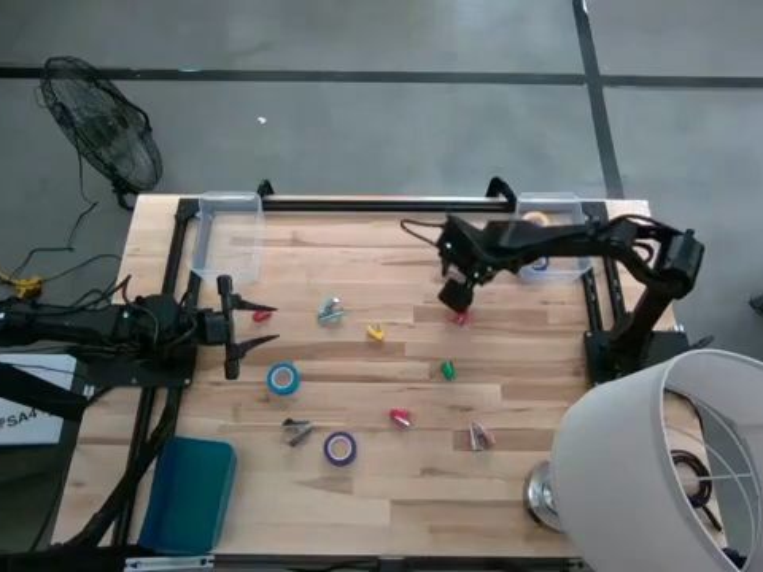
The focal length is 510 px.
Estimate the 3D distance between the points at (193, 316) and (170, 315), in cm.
7.9
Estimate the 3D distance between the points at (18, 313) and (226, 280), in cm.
34.8
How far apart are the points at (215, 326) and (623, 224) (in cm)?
63.7
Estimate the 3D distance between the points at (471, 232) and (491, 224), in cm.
4.4
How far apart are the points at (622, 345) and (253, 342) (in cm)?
65.6
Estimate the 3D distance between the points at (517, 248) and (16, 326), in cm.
84.2
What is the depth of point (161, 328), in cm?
77.8
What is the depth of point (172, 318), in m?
0.79
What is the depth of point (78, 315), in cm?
85.3
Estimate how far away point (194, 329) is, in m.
0.86
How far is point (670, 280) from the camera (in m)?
0.68
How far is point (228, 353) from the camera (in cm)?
89.1
